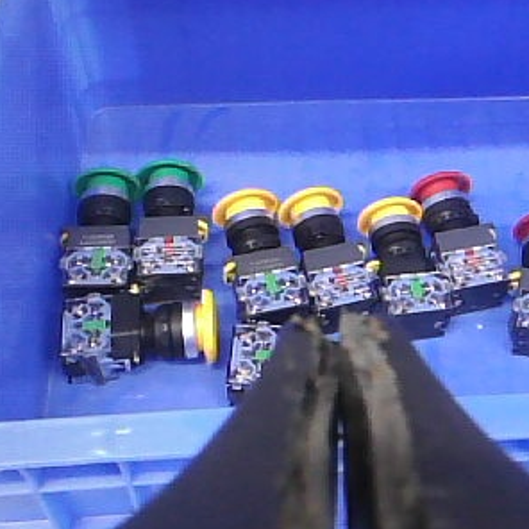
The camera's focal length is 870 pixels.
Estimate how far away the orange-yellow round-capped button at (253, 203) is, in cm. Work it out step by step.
Real span ~ 3.6 cm
Opposite edges: (213, 212), (276, 198)
Apparent span = sqrt((276 - 213)**2 + (212 - 198)**2) = 65 px
Distance = focal length * real span / apparent span = 870 * 3.6 / 65 = 48.2 cm
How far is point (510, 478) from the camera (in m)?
0.075
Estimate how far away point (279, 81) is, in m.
0.568
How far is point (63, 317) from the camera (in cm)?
43.6
